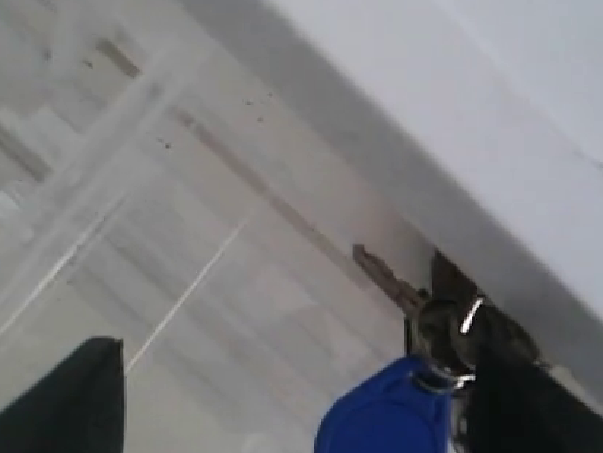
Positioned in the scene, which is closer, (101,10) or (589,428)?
(589,428)

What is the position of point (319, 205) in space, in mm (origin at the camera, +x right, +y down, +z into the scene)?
(9, -10, 350)

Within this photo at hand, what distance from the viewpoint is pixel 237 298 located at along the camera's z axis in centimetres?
32.6

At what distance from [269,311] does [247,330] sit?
0.044 feet

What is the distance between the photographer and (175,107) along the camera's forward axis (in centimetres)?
33.5

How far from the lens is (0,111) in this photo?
30.7 cm

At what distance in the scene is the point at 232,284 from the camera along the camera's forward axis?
327mm

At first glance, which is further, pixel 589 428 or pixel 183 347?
pixel 183 347

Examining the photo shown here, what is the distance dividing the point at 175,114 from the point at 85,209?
6.1cm

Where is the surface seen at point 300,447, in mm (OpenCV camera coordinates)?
(-1, 97, 323)

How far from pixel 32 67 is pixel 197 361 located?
0.15 meters

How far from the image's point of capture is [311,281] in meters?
0.34

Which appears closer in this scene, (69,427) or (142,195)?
(69,427)

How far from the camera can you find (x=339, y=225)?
351 mm

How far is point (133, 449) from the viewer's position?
0.981 ft

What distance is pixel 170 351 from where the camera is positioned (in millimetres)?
311

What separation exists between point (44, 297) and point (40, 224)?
0.03 meters

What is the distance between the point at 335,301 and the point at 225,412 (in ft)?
0.23

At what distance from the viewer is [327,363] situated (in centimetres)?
33.5

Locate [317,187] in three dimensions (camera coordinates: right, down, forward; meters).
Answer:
(0.008, -0.019, 0.351)

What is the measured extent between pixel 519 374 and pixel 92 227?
0.789ft
